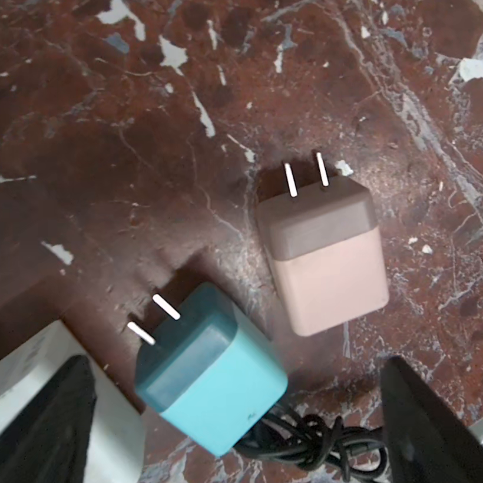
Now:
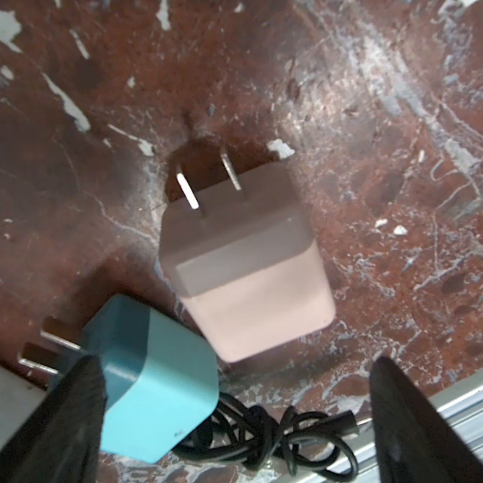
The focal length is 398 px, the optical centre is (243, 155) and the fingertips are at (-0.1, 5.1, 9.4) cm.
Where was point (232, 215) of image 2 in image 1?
[319, 199]
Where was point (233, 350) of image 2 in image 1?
[308, 322]
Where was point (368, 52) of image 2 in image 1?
[405, 103]
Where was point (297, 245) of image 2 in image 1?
[365, 227]
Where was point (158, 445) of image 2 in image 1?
[230, 428]
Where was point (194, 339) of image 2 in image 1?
[261, 336]
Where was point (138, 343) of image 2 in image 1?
[230, 316]
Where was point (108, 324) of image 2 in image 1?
[205, 299]
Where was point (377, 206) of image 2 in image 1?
[410, 225]
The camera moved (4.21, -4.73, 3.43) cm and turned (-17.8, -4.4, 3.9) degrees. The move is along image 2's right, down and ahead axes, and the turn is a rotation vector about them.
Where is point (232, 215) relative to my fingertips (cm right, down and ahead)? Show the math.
In image 1: (319, 199)
Lens distortion: small
Corrected for the turn = (319, 199) rotated by (17.8, 4.4, -3.9) degrees = (352, 67)
Disparity in y = 67 - 215 = -148 px
Pixels from centre = 67 - 155 = -88 px
Depth = (focal length * move down - pixels from centre * move ahead) / disparity = (398 * (-4.73) - (-88) * 3.43) / (-148) = (-1882.54 - (-301.84)) / (-148) = -1580.7 / (-148) = 10.7 cm
Right of the camera = (x - centre x) * depth / focal length = (232 - 243) * 10.7 / 398 = -0.3 cm
Down from the camera = (y - centre y) * depth / focal length = (215 - 155) * 10.7 / 398 = 1.6 cm
From the fingertips = (right, down, depth) - fingertips = (-0.3, 1.6, 10.7) - (-0.1, 5.1, 9.4) = (-0.2, -3.5, 1.3) cm
Between the fingers? no
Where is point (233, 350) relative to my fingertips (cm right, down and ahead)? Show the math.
In image 1: (308, 322)
Lens distortion: small
Corrected for the turn = (308, 322) rotated by (17.8, 4.4, -3.9) degrees = (341, 186)
Disparity in y = 186 - 350 = -164 px
Pixels from centre = 186 - 155 = 31 px
Depth = (focal length * move down - pixels from centre * move ahead) / disparity = (398 * (-4.73) - 31 * 3.43) / (-164) = (-1882.54 - 106.33) / (-164) = -1988.87 / (-164) = 12.1 cm
Right of the camera ~ -0.3 cm
Down from the camera ~ 5.5 cm
From the fingertips = (right, down, depth) - fingertips = (-0.3, 5.5, 12.1) - (-0.1, 5.1, 9.4) = (-0.2, 0.4, 2.7) cm
Between the fingers? no
